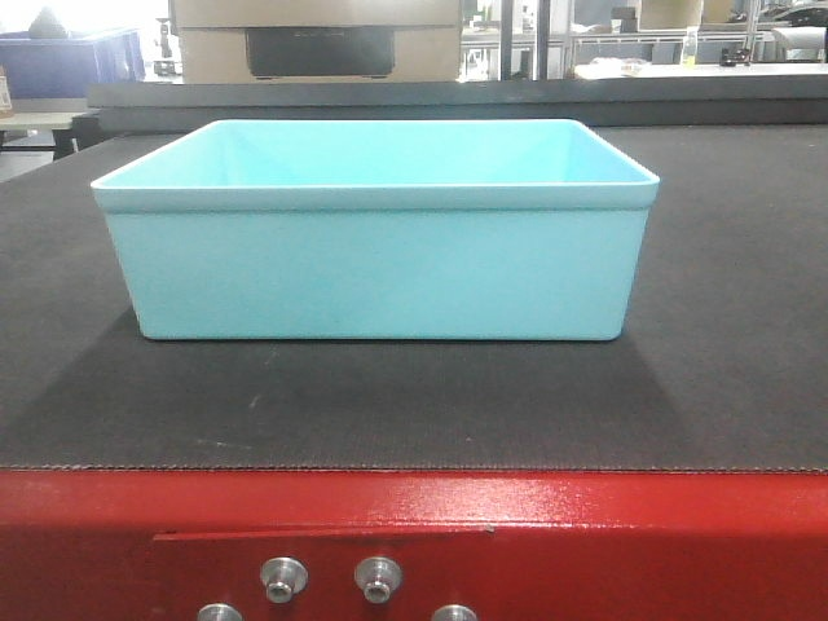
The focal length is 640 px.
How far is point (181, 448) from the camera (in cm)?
30.4
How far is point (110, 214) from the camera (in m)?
0.362
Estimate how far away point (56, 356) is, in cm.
38.7
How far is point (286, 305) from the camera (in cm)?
38.5
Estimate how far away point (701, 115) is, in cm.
107.2
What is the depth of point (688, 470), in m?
0.280
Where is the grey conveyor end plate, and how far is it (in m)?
(617, 104), 1.071 m
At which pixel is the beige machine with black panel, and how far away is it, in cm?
(219, 40), 109.7 cm
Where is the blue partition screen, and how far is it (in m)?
(32, 66), 1.769 m
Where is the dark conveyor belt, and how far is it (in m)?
(721, 346), 0.386 m
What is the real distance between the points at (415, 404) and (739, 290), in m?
0.274
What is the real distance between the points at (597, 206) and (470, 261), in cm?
7.7
